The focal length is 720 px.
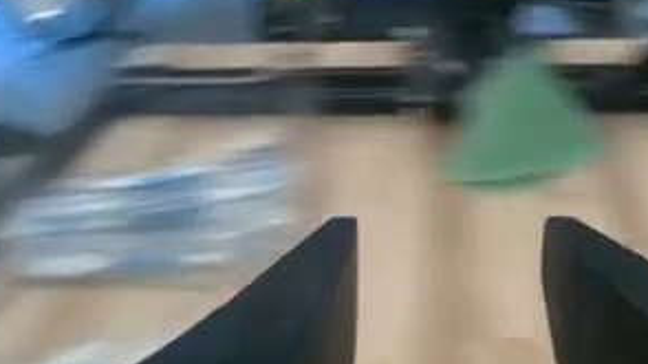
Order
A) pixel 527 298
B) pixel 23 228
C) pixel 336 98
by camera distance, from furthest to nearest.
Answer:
pixel 336 98
pixel 23 228
pixel 527 298

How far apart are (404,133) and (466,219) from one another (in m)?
0.148

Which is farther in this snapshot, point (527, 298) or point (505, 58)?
point (505, 58)

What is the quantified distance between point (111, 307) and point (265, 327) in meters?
0.449

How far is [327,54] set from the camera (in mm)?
811

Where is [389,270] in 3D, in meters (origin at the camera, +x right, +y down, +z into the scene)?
(0.046, 0.060, 0.496)

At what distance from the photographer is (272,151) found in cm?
65.1

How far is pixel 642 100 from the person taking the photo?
64.1 centimetres

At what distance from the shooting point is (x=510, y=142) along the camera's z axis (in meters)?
0.570

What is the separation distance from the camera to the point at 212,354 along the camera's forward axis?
0.066 meters

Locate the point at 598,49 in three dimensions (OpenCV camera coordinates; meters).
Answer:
(0.296, -0.142, 0.735)

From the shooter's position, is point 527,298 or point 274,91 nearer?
point 527,298

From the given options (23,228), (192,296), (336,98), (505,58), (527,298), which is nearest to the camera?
(527,298)

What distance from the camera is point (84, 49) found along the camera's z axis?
3.342 meters

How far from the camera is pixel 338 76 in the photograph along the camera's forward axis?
2.435 feet

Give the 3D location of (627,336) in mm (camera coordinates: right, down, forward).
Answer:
(33, 17, 76)

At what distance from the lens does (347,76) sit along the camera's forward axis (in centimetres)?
74.0

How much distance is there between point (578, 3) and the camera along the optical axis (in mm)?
2203

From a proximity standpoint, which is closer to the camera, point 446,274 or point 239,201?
point 446,274

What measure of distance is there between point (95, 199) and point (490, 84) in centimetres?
33.4

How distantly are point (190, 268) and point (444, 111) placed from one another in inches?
11.43

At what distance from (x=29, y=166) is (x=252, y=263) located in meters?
0.245

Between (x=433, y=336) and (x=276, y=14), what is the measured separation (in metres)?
2.221
